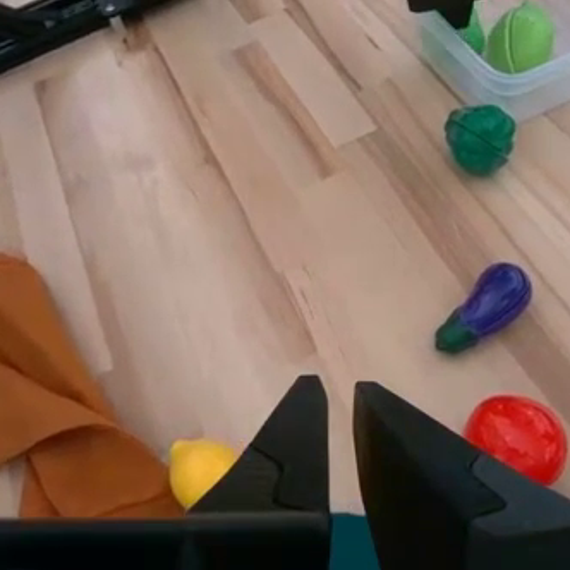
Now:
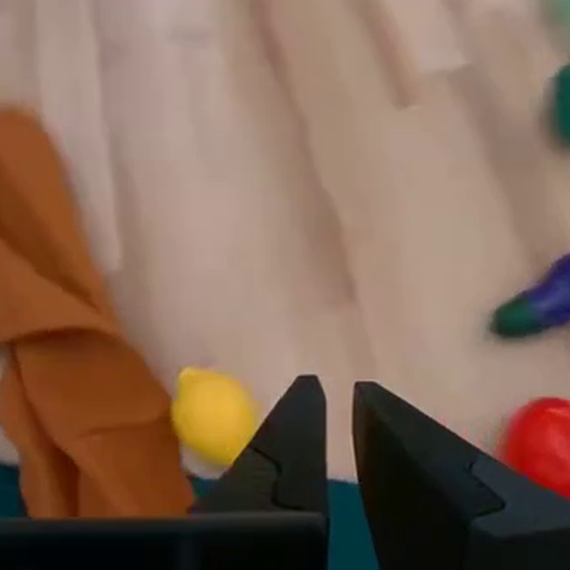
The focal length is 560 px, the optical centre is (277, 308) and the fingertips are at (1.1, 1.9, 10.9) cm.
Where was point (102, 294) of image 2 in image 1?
[96, 394]
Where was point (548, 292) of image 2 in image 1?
[478, 304]
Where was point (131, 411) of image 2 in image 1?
[136, 490]
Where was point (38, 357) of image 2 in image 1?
[51, 461]
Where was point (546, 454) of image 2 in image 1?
[501, 446]
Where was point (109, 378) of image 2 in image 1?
[113, 466]
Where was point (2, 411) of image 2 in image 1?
[26, 512]
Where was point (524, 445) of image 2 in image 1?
[482, 441]
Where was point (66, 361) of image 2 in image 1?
[75, 458]
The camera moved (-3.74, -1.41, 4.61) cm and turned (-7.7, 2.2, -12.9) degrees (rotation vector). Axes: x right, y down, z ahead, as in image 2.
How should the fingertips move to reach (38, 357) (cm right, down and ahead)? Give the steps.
Match in image 1: (51, 461)
Lens distortion: small
Corrected for the turn = (51, 461) rotated by (7.7, -2.2, 12.9) degrees = (11, 329)
Shift in y = 329 − 357 = -28 px
Pixels from centre = 329 − 308 = 21 px
Depth = (focal length × move down − pixels from centre × move ahead) / shift = (560 × (-1.41) − 21 × 4.61) / (-28) = (-789.6 − 96.81) / (-28) = -886.41 / (-28) = 31.7 cm
Right of the camera = (x − centre x) × depth / focal length = (38 − 277) × 31.7 / 560 = -13.5 cm
Down from the camera = (y − centre y) × depth / focal length = (357 − 308) × 31.7 / 560 = 2.8 cm
From the fingertips = (right, down, depth) − fingertips = (-13.5, 2.8, 31.7) − (1.1, 1.9, 10.9) = (-14.6, 0.9, 20.8) cm
Between the fingers? no
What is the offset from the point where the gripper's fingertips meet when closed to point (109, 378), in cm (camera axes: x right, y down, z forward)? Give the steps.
Match in image 1: (113, 466)
Lens distortion: small
Corrected for the turn = (113, 466) rotated by (7.7, -2.2, 12.9) degrees = (71, 347)
Shift in x = 71 − 109 = -38 px
Pixels from centre = 71 − 277 = -206 px
Depth = (focal length × move right − pixels from centre × move ahead) / shift = (560 × (-3.74) − (-206) × 4.61) / (-38) = (-2094.4 − (-949.66)) / (-38) = -1144.74 / (-38) = 30.1 cm
Right of the camera = (x − centre x) × depth / focal length = (109 − 277) × 30.1 / 560 = -9.0 cm
Down from the camera = (y − centre y) × depth / focal length = (378 − 308) × 30.1 / 560 = 3.8 cm
From the fingertips = (right, down, depth) − fingertips = (-9.0, 3.8, 30.1) − (1.1, 1.9, 10.9) = (-10.1, 1.9, 19.2) cm
Between the fingers? no
